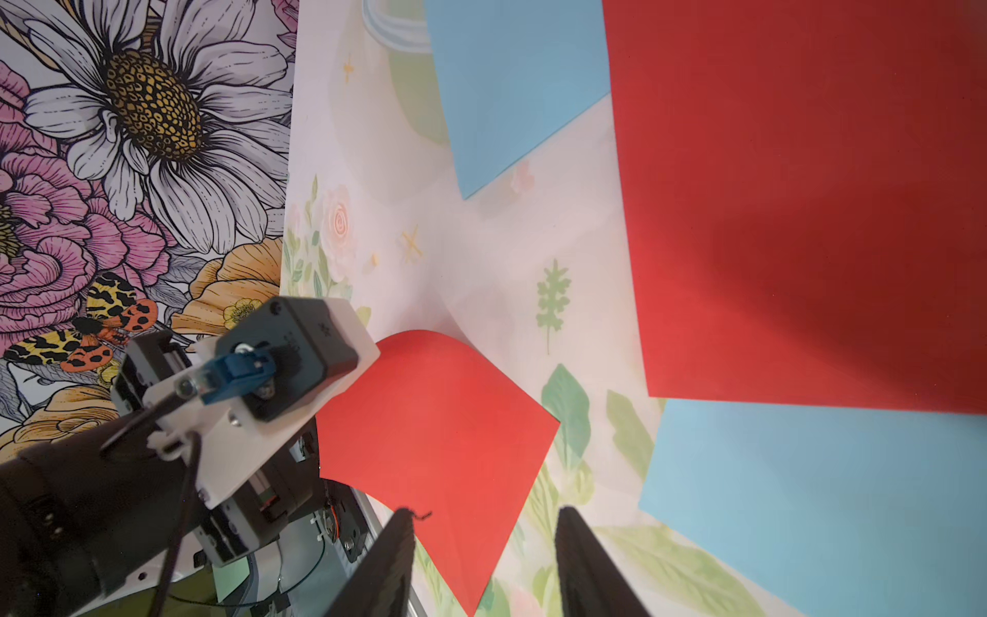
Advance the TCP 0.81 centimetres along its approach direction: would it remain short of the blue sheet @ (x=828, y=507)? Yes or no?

Yes

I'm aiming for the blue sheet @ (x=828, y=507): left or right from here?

Right

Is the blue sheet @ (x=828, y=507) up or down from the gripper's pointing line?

Down

